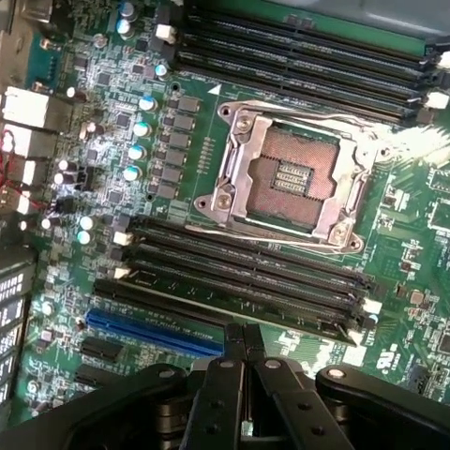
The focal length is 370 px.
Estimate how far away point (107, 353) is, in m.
0.230
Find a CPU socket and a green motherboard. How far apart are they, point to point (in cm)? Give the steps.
CPU socket: pixel (295, 169), depth ≈ 21.3 cm
Green motherboard: pixel (443, 175), depth ≈ 20.6 cm
Gap across the image ≈ 8.3 cm
Depth gap = 21.3 - 20.6 = 0.7 cm
Straight-line distance = sqrt(gap across the image^2 + depth gap^2) = sqrt(8.3^2 + 0.7^2) = 8.3 cm
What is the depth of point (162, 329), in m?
0.234
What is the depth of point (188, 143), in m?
0.216
